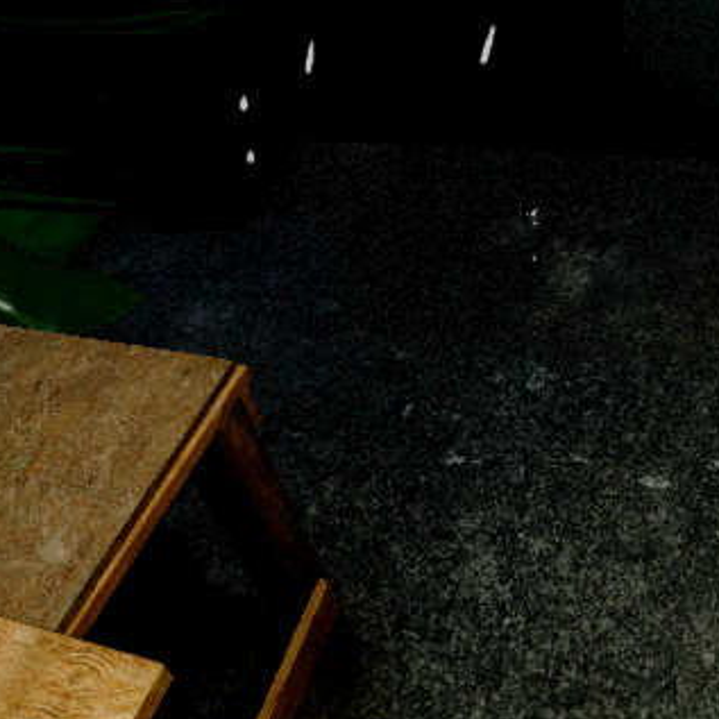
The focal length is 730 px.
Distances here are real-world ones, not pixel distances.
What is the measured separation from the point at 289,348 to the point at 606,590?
2.35 meters

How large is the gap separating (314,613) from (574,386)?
77.6 inches

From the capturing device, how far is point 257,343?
15.3 feet

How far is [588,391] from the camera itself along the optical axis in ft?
12.5

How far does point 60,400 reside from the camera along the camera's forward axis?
1989 millimetres

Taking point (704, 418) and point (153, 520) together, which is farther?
point (704, 418)

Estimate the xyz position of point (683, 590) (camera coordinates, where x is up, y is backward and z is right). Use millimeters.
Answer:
(-977, -2992, 1387)

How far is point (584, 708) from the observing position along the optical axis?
280 centimetres

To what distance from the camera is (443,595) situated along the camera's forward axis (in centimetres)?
325

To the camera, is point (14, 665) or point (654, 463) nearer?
point (14, 665)

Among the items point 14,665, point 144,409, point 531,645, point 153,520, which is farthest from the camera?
point 531,645

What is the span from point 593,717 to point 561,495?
0.98 meters

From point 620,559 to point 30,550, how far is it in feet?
7.91

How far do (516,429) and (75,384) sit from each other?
2.35 metres

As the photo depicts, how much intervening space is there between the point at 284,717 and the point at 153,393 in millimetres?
1231

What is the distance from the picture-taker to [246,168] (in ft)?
19.0

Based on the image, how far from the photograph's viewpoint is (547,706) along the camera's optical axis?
2.84 m

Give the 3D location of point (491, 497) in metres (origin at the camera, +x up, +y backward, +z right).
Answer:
(-0.66, -3.52, 0.66)

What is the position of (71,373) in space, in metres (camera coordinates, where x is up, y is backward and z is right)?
(-0.03, -2.05, -0.74)

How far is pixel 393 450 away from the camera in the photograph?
12.6 feet

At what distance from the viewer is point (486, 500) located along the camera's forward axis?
352 cm

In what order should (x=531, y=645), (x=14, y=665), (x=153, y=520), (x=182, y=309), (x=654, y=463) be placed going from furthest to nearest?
(x=182, y=309) → (x=654, y=463) → (x=531, y=645) → (x=153, y=520) → (x=14, y=665)
